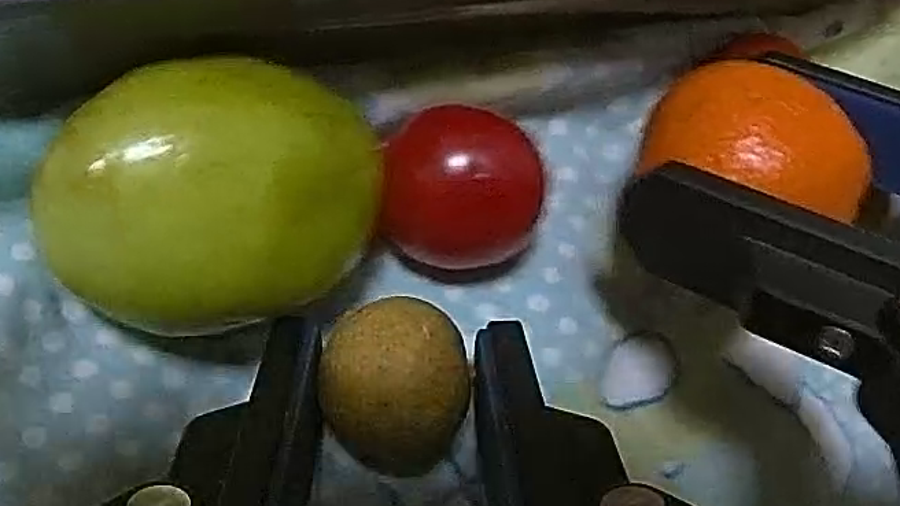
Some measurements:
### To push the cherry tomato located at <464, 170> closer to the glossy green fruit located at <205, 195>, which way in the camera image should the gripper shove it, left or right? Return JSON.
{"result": "left"}

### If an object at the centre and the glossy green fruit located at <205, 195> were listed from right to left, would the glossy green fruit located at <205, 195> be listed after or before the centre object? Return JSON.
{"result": "after"}

